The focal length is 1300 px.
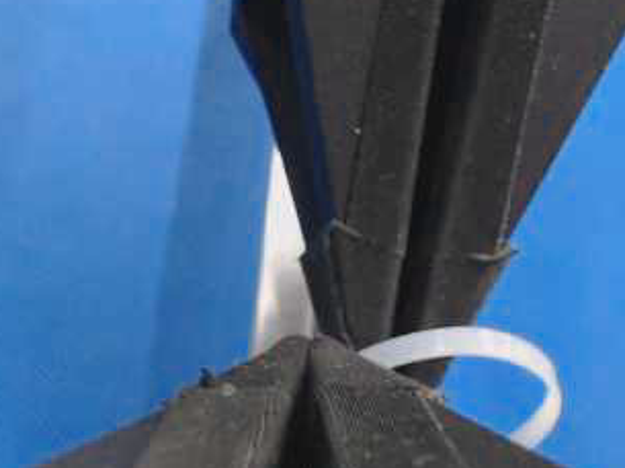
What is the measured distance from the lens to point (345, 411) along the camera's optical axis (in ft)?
0.390

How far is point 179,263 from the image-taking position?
11.57 inches

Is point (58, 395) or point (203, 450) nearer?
point (203, 450)

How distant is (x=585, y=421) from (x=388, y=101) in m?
0.125

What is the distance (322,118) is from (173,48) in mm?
170

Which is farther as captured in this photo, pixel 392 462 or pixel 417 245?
pixel 417 245

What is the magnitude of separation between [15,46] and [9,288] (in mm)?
77

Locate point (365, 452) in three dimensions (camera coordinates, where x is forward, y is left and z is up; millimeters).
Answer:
(102, -4, -17)

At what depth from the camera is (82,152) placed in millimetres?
313

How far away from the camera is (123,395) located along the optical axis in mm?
269

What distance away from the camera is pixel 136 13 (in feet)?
1.136

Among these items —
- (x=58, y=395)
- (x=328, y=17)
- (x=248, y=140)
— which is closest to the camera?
(x=328, y=17)

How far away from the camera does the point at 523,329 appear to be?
0.292m

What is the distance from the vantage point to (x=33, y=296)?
284 mm

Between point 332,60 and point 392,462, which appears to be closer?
point 392,462

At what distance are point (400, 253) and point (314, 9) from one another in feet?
0.122

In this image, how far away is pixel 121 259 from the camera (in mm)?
293

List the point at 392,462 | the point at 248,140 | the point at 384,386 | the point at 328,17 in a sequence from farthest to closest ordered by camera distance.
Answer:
the point at 248,140 > the point at 328,17 > the point at 384,386 > the point at 392,462

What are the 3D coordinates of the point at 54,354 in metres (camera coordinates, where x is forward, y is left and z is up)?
(0.274, 0.055, -0.025)

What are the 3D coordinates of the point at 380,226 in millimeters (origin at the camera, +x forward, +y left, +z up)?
(183, -9, 1)

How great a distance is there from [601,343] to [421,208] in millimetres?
117

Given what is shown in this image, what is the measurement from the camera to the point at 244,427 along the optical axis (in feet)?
0.358

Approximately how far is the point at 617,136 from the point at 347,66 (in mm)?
177
